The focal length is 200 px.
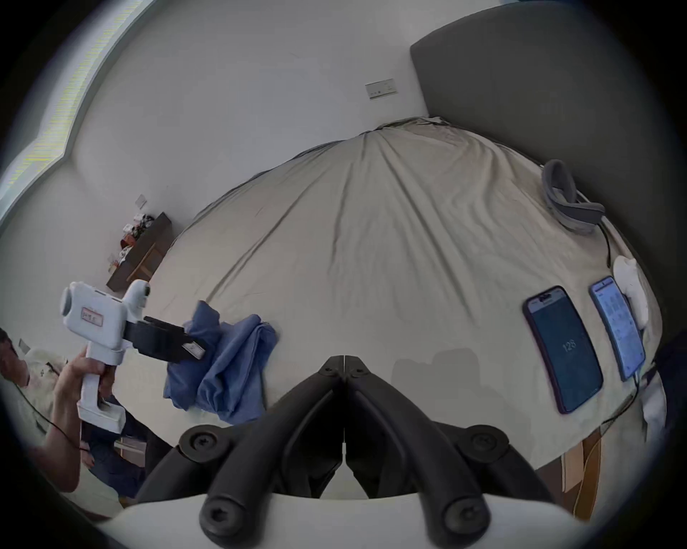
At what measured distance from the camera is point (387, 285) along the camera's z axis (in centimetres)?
30.1

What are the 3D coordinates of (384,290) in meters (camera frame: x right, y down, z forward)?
(0.061, 0.023, 0.297)

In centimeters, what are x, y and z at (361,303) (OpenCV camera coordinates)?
(2.7, 4.2, 29.7)

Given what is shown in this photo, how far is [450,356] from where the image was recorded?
205 millimetres

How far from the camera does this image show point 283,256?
0.452m

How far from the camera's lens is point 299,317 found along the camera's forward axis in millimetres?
320

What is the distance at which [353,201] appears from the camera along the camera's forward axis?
0.500 metres

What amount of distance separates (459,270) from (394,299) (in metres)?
0.107

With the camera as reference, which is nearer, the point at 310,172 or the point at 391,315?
the point at 391,315

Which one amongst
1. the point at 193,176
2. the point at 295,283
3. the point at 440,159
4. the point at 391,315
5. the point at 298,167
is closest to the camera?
the point at 391,315

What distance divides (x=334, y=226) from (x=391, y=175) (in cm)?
24.7

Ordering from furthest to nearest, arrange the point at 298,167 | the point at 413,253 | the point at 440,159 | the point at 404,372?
the point at 298,167
the point at 440,159
the point at 413,253
the point at 404,372

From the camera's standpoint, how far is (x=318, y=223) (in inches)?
19.17

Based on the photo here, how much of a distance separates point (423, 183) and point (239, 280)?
512 mm

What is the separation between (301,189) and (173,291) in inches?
25.21

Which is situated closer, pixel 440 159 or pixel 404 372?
pixel 404 372

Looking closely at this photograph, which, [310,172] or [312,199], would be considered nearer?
[312,199]

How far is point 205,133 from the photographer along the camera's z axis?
3.149 feet

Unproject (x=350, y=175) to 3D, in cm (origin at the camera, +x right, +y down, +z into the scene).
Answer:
(2.4, -33.4, 63.0)

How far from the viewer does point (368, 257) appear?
353mm

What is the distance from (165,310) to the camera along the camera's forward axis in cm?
54.3

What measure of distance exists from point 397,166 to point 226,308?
615mm

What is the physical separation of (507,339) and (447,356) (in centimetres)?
8.1
